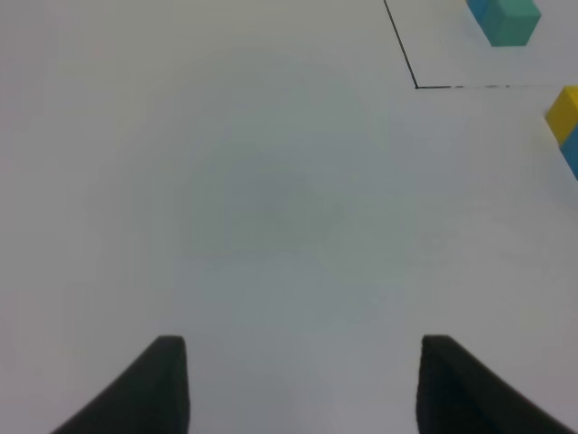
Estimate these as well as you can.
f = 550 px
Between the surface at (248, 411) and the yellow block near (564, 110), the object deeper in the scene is the yellow block near (564, 110).
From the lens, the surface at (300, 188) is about 45.3 centimeters away.
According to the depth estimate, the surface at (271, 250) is 41.4 centimeters from the camera.
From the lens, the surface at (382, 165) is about 47.6 centimeters away.
